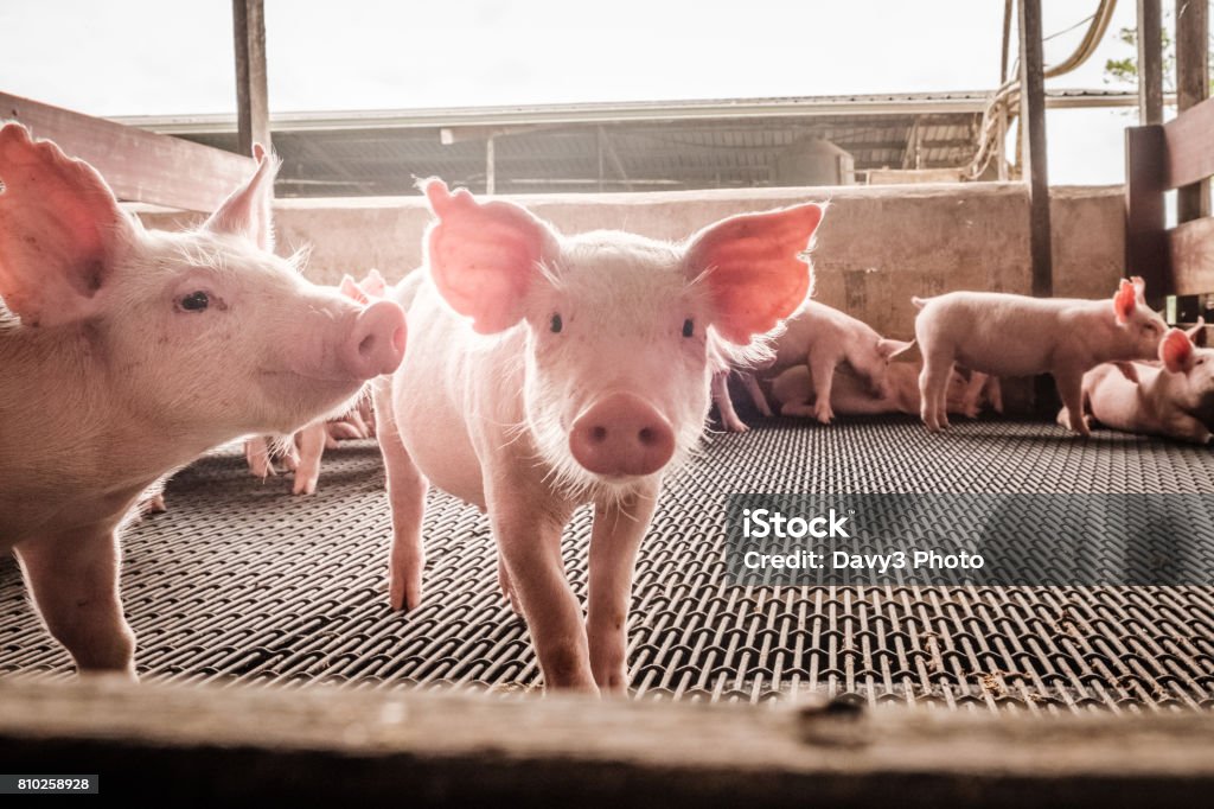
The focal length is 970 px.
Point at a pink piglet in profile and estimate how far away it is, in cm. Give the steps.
Location: (1030, 339)
Edge pixels: (921, 351), (1164, 326)
Apparent span = sqrt((1164 - 921)^2 + (351 - 326)^2) = 244 px
Actual span: about 60.0 cm
Depth = focal length * actual span / apparent span = 970 * 60.0 / 244 = 238.5 cm
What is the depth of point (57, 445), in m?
0.959
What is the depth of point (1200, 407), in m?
2.106
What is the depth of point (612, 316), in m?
0.981
